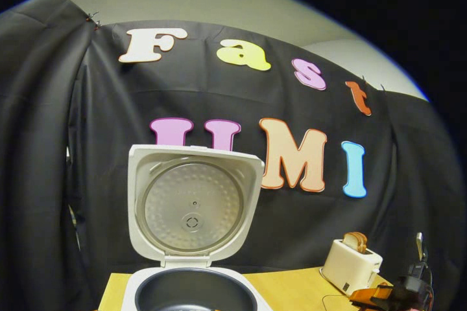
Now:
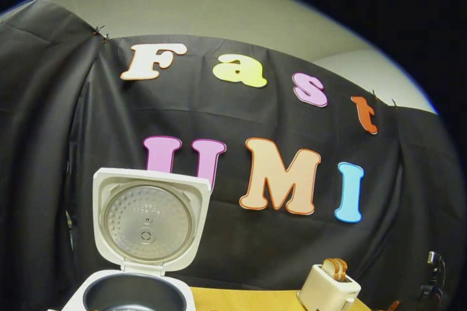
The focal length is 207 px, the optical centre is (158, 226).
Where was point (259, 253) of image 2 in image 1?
[279, 234]
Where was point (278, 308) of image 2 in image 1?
[309, 287]
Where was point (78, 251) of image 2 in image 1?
[87, 251]
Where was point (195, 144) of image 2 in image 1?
[208, 124]
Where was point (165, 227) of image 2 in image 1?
[213, 210]
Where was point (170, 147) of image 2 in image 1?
[181, 129]
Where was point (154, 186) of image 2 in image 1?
[202, 163]
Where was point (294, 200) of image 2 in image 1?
[307, 178]
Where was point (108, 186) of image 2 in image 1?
[147, 165]
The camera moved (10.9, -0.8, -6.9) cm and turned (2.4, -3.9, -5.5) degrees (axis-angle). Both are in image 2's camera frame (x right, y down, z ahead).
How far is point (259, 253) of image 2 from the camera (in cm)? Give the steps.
Match in image 1: (279, 234)
Lens distortion: too large to triangulate
Depth ≈ 74.2 cm
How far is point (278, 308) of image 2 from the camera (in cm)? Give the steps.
Match in image 1: (309, 287)
Lens distortion: too large to triangulate
Depth ≈ 57.0 cm
